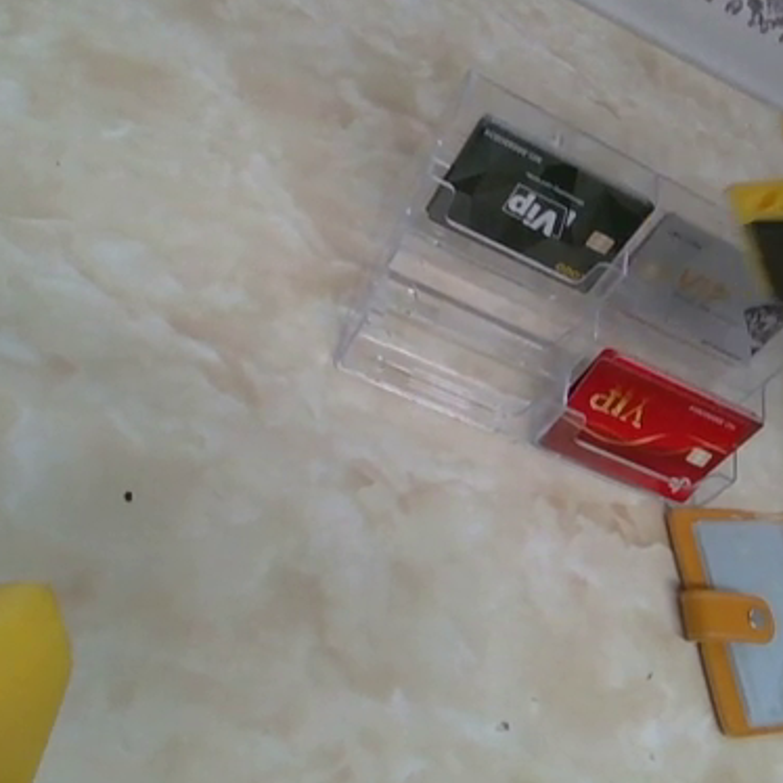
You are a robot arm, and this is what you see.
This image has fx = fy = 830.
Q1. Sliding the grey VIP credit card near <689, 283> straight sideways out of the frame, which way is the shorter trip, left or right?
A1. right

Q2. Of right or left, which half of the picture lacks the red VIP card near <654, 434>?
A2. left

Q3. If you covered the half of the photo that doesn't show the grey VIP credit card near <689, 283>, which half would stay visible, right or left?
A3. right

